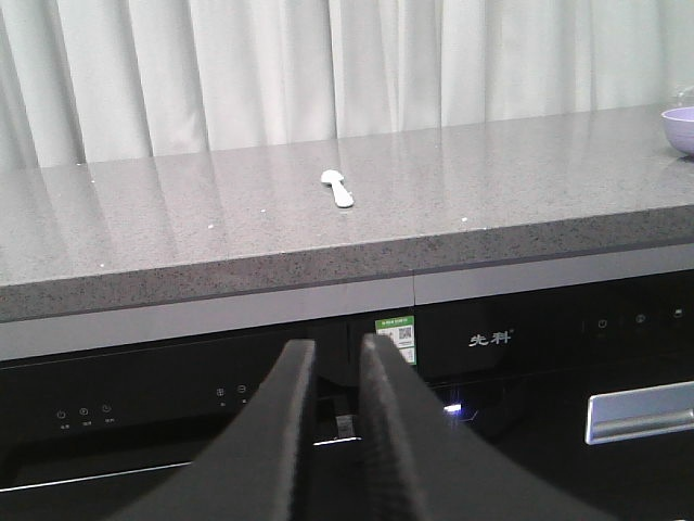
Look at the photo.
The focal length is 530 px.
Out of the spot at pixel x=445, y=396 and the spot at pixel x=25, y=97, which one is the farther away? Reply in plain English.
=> I think the spot at pixel x=25, y=97.
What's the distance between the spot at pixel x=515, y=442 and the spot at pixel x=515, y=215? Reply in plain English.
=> Roughly 30.3 cm.
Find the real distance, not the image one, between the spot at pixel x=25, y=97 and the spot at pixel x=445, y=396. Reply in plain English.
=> Somewhere around 101.3 cm.
